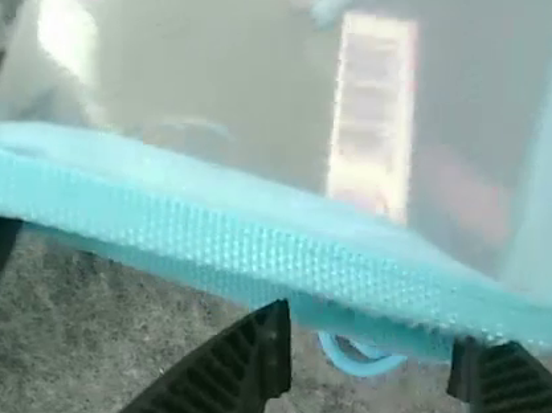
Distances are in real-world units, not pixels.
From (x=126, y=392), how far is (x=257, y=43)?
140 mm

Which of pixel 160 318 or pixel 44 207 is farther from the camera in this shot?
pixel 160 318

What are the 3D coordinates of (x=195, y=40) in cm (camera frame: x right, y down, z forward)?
(-2.3, -4.9, 18.2)

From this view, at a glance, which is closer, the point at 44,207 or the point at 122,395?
the point at 44,207

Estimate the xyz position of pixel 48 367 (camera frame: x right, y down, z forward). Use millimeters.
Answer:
(-84, 60, 233)

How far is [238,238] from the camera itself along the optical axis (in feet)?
0.381

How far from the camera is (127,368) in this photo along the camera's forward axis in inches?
9.06

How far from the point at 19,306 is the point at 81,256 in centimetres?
3.1

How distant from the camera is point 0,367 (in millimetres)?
235

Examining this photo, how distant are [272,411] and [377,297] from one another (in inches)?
5.30

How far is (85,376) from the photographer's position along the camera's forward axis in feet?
0.763

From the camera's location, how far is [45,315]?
22.8cm

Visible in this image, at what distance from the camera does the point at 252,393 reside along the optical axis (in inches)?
4.06

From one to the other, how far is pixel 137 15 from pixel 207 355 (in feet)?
0.377

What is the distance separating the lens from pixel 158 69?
7.30 inches

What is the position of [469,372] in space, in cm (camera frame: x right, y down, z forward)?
(3.6, 3.1, 10.7)

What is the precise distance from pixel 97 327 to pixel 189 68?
0.104 m

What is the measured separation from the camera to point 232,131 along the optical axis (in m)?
0.183

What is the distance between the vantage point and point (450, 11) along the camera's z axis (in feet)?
0.583

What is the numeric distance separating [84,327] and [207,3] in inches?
4.91
